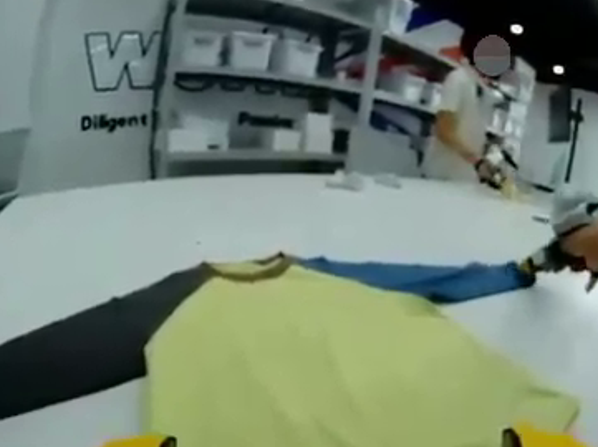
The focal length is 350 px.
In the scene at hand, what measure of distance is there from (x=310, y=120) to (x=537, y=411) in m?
2.52

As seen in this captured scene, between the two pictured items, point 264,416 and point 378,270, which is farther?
point 378,270

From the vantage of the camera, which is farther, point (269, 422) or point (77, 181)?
point (77, 181)

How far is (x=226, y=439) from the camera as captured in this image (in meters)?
0.21

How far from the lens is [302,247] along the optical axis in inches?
23.22

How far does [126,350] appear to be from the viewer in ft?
0.95

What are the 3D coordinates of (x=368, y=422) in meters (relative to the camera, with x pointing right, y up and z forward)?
(0.051, -0.152, 0.234)

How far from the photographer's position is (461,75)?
1608mm

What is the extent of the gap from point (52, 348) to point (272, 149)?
92.77 inches

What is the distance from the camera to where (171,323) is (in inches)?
13.32

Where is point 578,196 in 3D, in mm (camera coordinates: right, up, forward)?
(424, 60, 417)

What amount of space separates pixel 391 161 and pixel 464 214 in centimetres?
68.7

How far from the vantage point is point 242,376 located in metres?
0.28

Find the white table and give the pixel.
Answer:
(53, 252)

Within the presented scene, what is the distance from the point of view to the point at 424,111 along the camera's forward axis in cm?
333.7

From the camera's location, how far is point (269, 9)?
222.4 centimetres

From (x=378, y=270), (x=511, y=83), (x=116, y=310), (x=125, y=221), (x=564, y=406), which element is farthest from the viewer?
(x=511, y=83)

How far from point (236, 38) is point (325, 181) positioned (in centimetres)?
142.3
